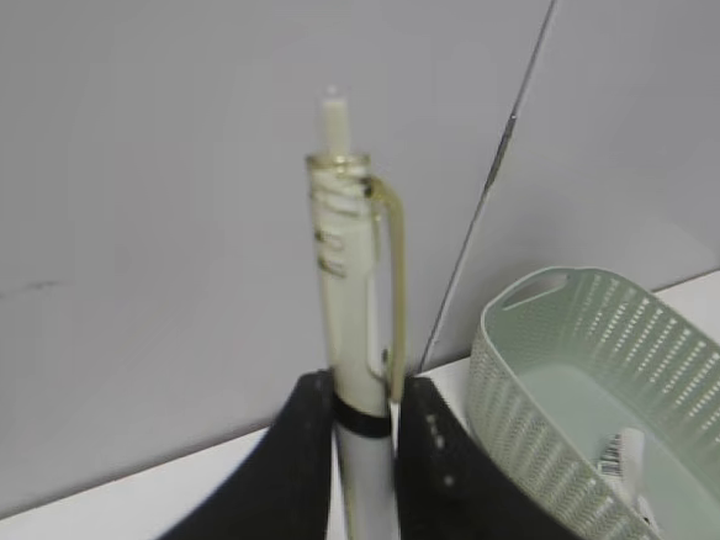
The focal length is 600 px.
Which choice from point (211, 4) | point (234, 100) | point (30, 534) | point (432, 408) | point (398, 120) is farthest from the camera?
point (30, 534)

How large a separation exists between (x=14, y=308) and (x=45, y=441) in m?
0.100

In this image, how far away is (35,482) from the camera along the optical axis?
341mm

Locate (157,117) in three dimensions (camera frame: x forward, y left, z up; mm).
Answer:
(234, 79, 59)

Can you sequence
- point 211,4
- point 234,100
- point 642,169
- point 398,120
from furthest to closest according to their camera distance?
point 642,169 > point 398,120 > point 234,100 > point 211,4

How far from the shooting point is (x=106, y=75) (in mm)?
215

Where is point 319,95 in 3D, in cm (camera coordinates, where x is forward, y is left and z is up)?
(26.4, 1.8, 7.6)

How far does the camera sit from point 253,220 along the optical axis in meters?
0.293

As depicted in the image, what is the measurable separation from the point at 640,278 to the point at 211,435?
416 mm

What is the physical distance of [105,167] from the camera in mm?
237

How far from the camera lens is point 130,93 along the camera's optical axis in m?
0.223

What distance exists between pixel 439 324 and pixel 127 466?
0.229 m

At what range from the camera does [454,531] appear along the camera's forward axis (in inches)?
2.73

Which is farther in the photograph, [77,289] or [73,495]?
[73,495]

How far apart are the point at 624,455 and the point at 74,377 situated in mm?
332

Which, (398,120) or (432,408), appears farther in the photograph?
(398,120)

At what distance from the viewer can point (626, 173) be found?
17.33 inches

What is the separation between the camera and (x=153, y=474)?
37.3 centimetres

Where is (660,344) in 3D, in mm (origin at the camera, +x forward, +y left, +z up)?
(442, -215, -53)

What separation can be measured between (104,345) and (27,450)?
0.259 feet

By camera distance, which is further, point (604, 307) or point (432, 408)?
point (604, 307)

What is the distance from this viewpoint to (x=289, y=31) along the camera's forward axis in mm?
239

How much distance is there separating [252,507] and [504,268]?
1.273 feet
